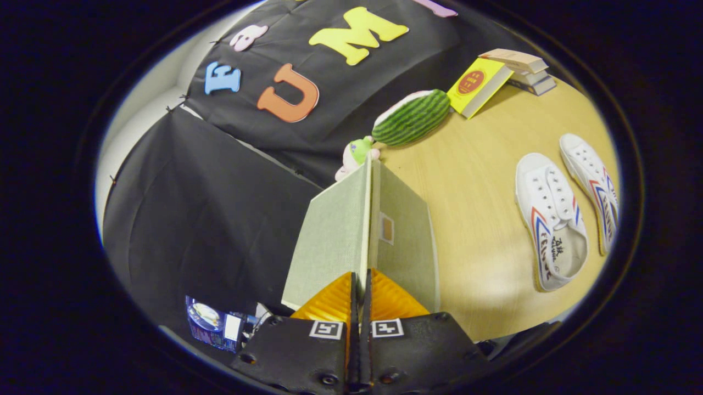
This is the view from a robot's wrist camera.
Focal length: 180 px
less depth (the pale green storage box @ (403, 241) vs the striped green watermelon-shaped cushion @ (413, 117)):
the pale green storage box
less depth (pixel (319, 144) vs pixel (463, 210)):
pixel (463, 210)
less depth (pixel (255, 116) vs pixel (375, 127)):
pixel (375, 127)
less depth (pixel (278, 186) vs pixel (423, 186)):
pixel (423, 186)
